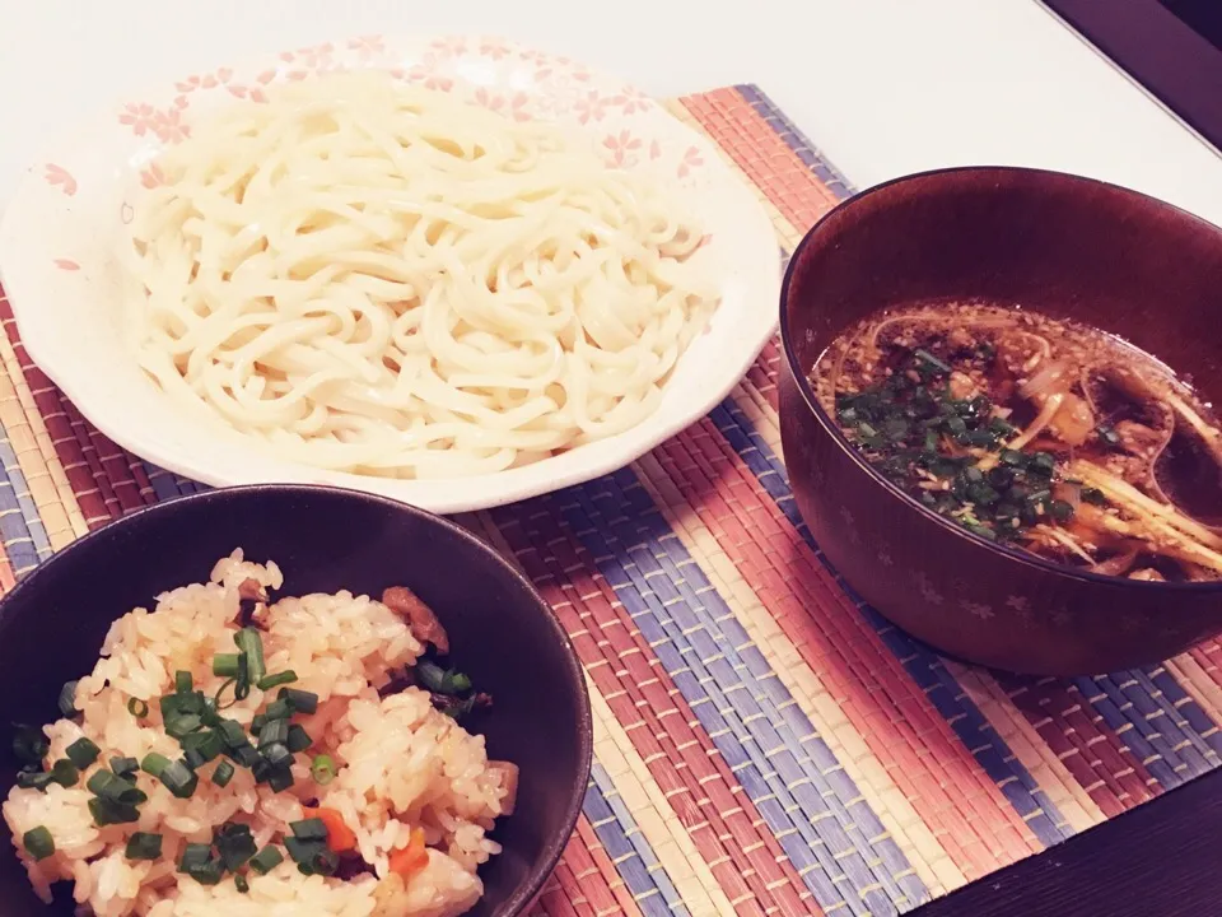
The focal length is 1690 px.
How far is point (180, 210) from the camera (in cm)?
51.8
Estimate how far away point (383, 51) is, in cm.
57.7
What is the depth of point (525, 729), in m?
0.409
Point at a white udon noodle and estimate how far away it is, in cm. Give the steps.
Location: (411, 283)
Opposite edges: (136, 247), (707, 313)
Size in the image = sqrt((707 - 136)^2 + (313 - 247)^2) = 575 px
True size: about 17.5 cm
Distance = focal length * true size / size in the image = 1690 * 17.5 / 575 = 51.4 cm
